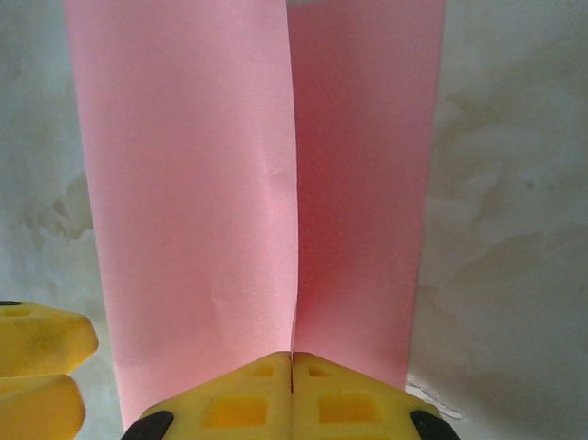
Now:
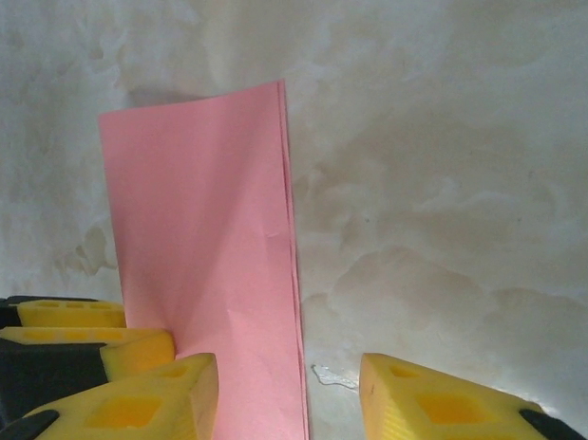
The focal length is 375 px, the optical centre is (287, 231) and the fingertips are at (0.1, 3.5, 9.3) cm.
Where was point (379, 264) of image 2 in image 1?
[541, 250]
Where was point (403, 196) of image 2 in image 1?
out of view
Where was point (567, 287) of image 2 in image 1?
out of view
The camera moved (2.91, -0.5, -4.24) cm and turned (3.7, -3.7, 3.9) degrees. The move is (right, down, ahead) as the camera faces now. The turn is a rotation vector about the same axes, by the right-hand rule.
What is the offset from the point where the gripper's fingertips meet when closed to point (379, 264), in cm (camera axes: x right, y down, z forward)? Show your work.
In image 1: (541, 250)
Lens distortion: small
Corrected for the turn = (541, 250) rotated by (-3.7, 3.7, -3.9) degrees = (581, 257)
Shift in x = 581 − 379 = 202 px
Pixels from centre = 581 − 287 = 294 px
Depth = (focal length × move right − pixels from centre × move ahead) / shift = (375 × 2.91 − 294 × (-4.24)) / 202 = (1091.25 − (-1246.56)) / 202 = 2337.81 / 202 = 11.6 cm
Right of the camera = (x − centre x) × depth / focal length = (379 − 287) × 11.6 / 375 = 2.8 cm
Down from the camera = (y − centre y) × depth / focal length = (264 − 231) × 11.6 / 375 = 1.0 cm
Offset = (right, down, depth) − fingertips = (2.8, 1.0, 11.6) − (0.1, 3.5, 9.3) = (2.7, -2.5, 2.3) cm
Between the fingers? no
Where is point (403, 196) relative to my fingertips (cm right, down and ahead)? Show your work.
In image 1: out of view, so can't triangulate
Depth ≈ 10.7 cm
Right of the camera = (x − centre x) × depth / focal length = (403 − 287) × 10.7 / 375 = 3.3 cm
Down from the camera = (y − centre y) × depth / focal length = (196 − 231) × 10.7 / 375 = -1.0 cm
Offset = (right, down, depth) − fingertips = (3.3, -1.0, 10.7) − (0.1, 3.5, 9.3) = (3.2, -4.5, 1.4) cm
Between the fingers? no
